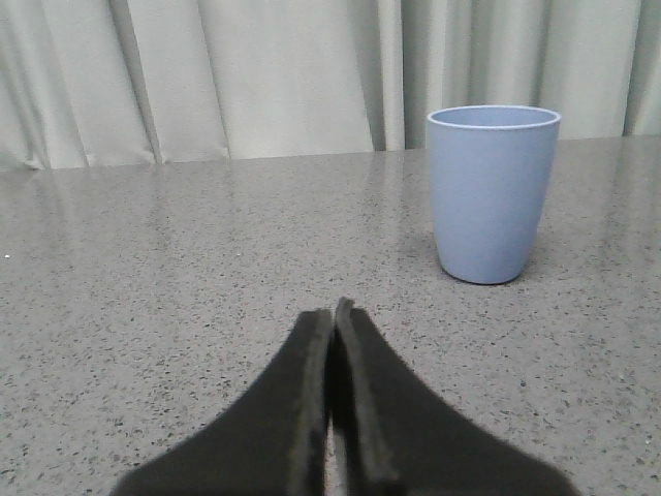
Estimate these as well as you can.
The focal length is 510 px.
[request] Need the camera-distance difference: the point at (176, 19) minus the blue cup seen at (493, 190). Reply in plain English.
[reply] Roughly 31.1 cm farther from the camera.
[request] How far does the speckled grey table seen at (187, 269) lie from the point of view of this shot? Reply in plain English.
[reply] About 37.2 cm.
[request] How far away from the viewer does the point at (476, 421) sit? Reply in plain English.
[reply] 21.9 cm from the camera.
